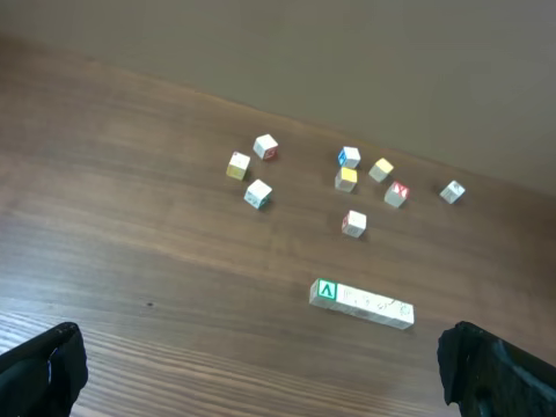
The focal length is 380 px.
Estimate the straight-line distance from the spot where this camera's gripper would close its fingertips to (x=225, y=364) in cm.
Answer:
40.6

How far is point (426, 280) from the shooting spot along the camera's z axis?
0.632 meters

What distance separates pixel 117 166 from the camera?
59.6cm

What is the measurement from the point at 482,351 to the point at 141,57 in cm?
77.8

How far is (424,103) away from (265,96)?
1.023 ft

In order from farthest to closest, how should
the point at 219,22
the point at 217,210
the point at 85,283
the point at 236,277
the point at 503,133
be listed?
the point at 503,133 > the point at 219,22 > the point at 217,210 > the point at 236,277 > the point at 85,283

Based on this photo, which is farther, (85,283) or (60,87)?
(60,87)

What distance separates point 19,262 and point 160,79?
1.455 feet

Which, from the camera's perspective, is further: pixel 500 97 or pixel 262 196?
pixel 500 97

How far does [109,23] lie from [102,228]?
399 mm

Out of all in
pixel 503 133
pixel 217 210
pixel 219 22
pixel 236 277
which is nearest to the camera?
pixel 236 277

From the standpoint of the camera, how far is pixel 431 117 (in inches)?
29.92

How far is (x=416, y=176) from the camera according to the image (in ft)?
2.596

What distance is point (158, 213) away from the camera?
56.4 cm

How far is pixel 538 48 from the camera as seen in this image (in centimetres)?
63.6

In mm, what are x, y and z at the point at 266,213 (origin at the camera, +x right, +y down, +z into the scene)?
(-19, 9, 621)

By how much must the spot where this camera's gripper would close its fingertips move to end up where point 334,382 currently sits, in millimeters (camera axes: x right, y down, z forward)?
(75, 193, 393)

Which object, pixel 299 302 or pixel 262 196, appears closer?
pixel 299 302

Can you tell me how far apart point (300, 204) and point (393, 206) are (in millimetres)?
189

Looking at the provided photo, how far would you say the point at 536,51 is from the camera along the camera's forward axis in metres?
0.641

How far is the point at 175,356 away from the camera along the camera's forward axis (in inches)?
17.81

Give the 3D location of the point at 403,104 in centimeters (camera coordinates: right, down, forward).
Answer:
(24.6, -20.4, 74.2)

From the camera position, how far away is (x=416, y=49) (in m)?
0.655

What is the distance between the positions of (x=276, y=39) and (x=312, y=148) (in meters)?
0.211

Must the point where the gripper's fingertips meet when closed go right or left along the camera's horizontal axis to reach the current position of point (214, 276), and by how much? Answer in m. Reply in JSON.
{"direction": "left", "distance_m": 0.087}

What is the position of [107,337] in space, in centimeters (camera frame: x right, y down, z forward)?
(-20.4, 15.4, 44.2)

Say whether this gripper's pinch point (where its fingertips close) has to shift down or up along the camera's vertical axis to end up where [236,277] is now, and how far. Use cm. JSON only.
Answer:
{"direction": "down", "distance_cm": 6.5}
